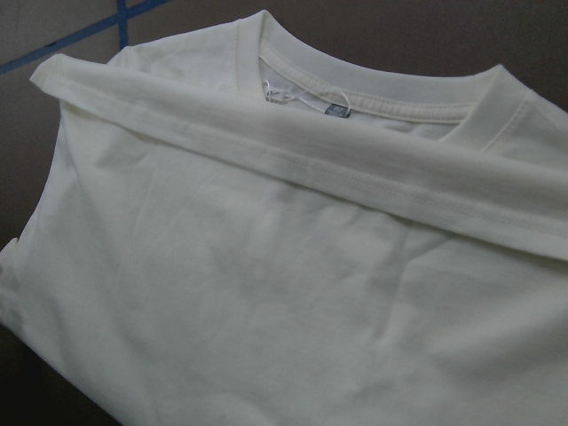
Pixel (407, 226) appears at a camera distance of 254 millimetres.
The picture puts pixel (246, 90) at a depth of 305 millimetres.
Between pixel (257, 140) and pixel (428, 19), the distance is 136 millimetres.
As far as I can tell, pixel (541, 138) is 229 millimetres from the camera.
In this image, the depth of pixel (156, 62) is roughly 340 millimetres.
